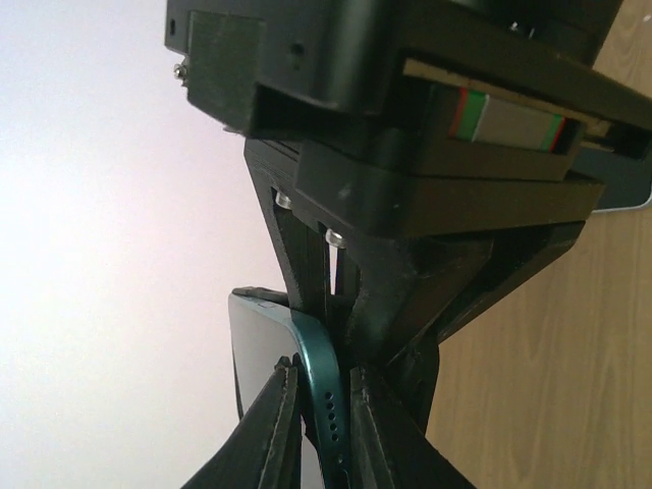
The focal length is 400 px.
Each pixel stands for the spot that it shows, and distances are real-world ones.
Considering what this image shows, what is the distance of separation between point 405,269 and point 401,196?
0.77 inches

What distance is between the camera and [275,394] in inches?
3.03

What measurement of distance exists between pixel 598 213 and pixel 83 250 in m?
0.53

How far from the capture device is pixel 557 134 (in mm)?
68

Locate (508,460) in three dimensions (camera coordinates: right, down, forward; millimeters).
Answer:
(176, 203, 378)

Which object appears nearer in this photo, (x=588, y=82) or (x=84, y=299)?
(x=588, y=82)

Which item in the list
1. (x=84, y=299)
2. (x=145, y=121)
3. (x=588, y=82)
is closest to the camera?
(x=588, y=82)

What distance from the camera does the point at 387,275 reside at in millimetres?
72

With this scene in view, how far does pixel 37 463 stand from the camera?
43.1 centimetres

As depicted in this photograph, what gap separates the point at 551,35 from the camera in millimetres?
62

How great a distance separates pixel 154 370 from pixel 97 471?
0.406 ft

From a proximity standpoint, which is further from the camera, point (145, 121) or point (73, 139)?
point (145, 121)

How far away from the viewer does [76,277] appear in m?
0.45

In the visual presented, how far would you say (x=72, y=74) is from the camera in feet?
1.52

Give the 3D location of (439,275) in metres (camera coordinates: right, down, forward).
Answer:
(0.020, 0.005, 0.069)

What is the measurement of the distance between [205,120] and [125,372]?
32.7cm

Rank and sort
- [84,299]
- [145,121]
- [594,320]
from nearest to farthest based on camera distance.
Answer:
[594,320] < [84,299] < [145,121]

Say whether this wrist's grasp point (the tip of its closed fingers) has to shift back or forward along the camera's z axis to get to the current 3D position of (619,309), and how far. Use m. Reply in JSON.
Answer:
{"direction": "forward", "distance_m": 0.215}

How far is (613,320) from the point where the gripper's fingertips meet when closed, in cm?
31.5

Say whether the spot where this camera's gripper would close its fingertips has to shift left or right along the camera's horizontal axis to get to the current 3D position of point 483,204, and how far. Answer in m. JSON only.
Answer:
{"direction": "right", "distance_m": 0.024}

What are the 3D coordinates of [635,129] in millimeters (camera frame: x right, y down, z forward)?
(69, -26, 88)

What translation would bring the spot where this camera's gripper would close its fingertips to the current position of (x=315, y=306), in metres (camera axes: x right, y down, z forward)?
(-0.003, -0.018, 0.019)

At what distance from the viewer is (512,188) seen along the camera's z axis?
2.59 inches

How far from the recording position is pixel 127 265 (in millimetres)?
476

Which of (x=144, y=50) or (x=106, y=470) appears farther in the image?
(x=144, y=50)

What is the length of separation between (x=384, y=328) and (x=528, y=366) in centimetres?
36.0

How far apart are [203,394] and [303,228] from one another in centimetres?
46.0
